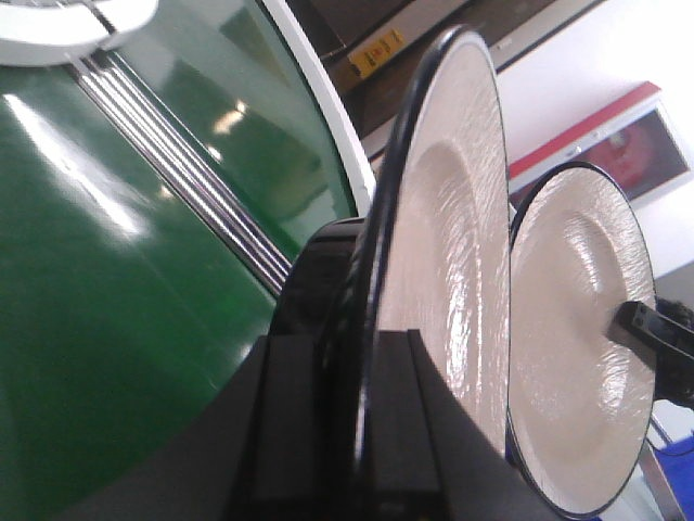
[request] Which is the more distant of the spot at (41,436) and the spot at (297,59)? Reply in plain English.
[reply] Between the spot at (41,436) and the spot at (297,59), the one lying at greater depth is the spot at (297,59).
